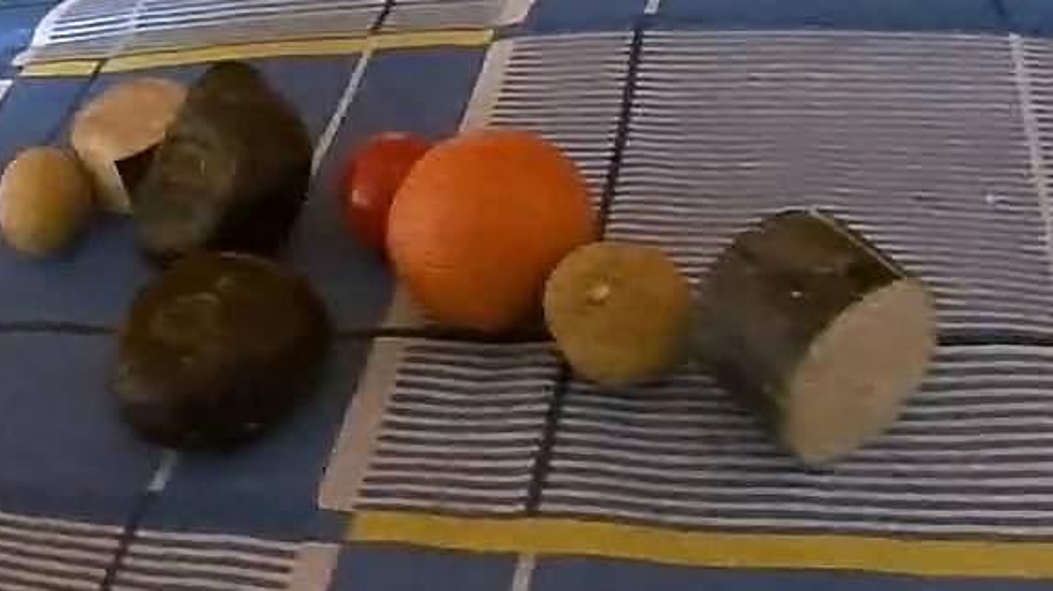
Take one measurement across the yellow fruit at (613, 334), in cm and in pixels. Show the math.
True span ≈ 2.5 cm
Edges: (608, 386), (622, 242)
Apparent span = √((622 - 608)² + (386 - 242)²) = 145 px
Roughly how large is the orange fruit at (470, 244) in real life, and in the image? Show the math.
True span ≈ 3.8 cm
Edges: (423, 305), (550, 142)
Apparent span = √((550 - 423)² + (305 - 142)²) = 207 px
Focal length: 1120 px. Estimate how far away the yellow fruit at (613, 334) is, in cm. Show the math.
Distance = focal length × true span / apparent span = 1120 × 2.5 / 145 = 19.3 cm
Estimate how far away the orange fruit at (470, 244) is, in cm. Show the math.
Distance = focal length × true span / apparent span = 1120 × 3.8 / 207 = 20.6 cm
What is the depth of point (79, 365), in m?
0.224
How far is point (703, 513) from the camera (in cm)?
18.5
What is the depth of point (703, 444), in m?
0.195
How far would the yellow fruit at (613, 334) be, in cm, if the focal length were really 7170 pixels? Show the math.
Distance = focal length × true span / apparent span = 7170 × 2.5 / 145 = 123.6 cm
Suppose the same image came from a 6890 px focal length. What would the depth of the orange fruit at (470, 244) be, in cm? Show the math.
Distance = focal length × true span / apparent span = 6890 × 3.8 / 207 = 126.5 cm
